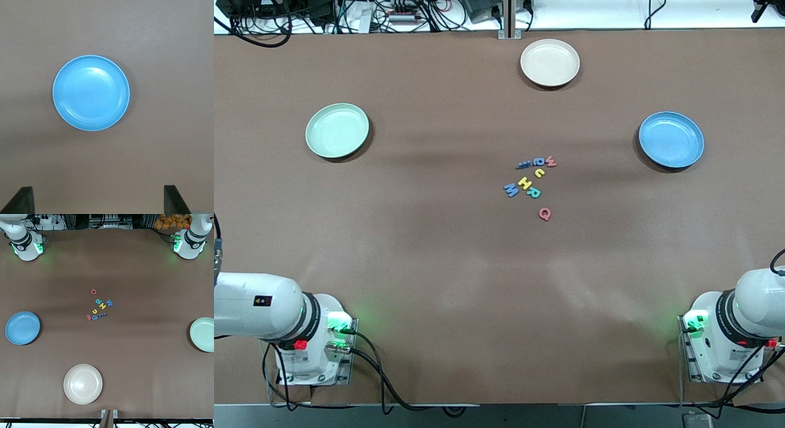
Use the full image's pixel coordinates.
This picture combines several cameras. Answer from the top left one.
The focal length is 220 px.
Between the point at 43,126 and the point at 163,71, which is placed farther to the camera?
the point at 43,126

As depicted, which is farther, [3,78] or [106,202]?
[106,202]

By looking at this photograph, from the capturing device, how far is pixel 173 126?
2.007ft

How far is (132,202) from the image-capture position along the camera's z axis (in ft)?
2.19

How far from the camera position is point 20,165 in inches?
25.36

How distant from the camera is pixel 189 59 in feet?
1.88

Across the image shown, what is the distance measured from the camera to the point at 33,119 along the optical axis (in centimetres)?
61.4

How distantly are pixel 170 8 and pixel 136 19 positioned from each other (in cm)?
8.9

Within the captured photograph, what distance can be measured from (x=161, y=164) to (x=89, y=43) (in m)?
0.39

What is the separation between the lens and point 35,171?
0.65 metres

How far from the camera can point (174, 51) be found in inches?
22.34

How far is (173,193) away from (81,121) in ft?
1.58

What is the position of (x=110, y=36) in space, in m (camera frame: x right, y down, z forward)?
(0.008, -0.178, 0.563)

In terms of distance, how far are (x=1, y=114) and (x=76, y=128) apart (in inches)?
8.17

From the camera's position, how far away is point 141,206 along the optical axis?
2.197 ft

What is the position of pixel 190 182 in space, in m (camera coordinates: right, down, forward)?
(0.249, 0.225, 0.649)

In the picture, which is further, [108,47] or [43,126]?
[43,126]

